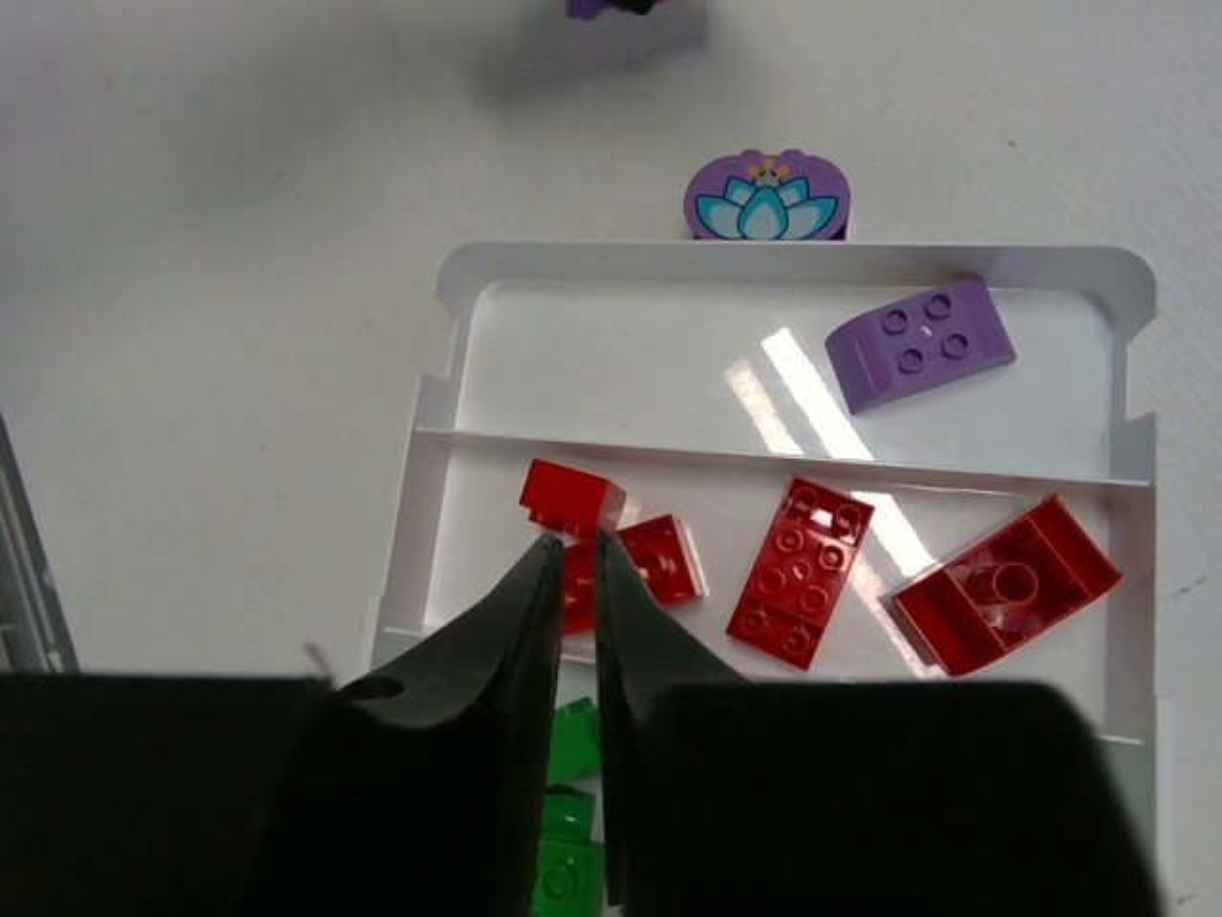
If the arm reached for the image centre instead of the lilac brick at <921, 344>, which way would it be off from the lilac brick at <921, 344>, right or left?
left
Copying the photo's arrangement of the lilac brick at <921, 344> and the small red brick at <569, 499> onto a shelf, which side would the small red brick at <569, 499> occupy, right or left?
left
